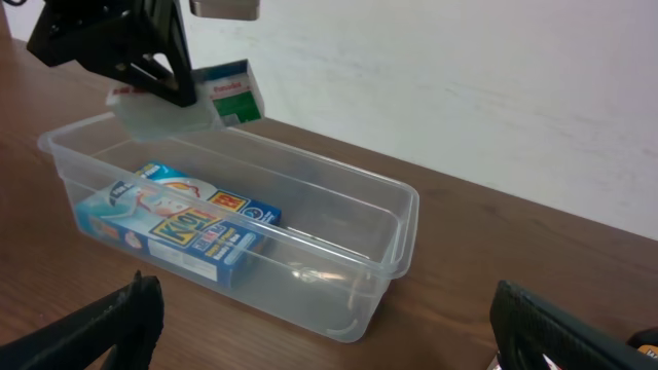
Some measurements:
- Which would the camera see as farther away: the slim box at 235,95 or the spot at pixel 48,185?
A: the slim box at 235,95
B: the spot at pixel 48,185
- B
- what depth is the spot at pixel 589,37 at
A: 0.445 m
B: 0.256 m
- A
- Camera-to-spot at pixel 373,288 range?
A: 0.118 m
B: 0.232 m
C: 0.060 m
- B
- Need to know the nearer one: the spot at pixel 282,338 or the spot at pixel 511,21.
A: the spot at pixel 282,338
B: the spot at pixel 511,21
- A
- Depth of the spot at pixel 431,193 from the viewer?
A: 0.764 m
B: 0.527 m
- B
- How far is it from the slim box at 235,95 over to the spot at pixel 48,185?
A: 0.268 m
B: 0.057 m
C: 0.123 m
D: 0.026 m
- A
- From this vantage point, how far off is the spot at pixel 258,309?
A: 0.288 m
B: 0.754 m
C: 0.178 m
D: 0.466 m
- A
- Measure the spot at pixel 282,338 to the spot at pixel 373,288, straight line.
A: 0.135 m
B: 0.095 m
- B
